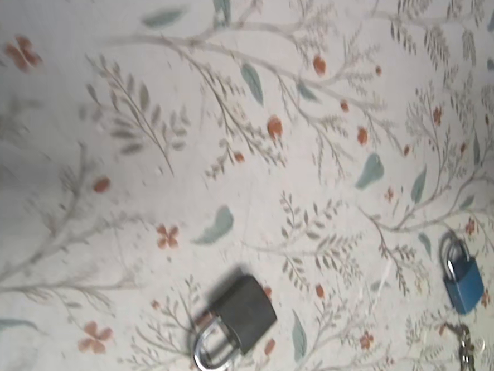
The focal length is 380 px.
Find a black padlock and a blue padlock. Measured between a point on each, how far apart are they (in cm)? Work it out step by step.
Black padlock: at (241, 319), depth ≈ 19.9 cm
Blue padlock: at (463, 282), depth ≈ 31.9 cm
Gap in the image plane ≈ 19.0 cm
Depth gap = 31.9 − 19.9 = 12.0 cm
Straight-line distance = √(gap in the image plane² + depth gap²) = √(19.0² + 12.0²) = 22.5 cm
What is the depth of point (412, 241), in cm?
29.9
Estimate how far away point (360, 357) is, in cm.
27.1
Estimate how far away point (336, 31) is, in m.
0.242
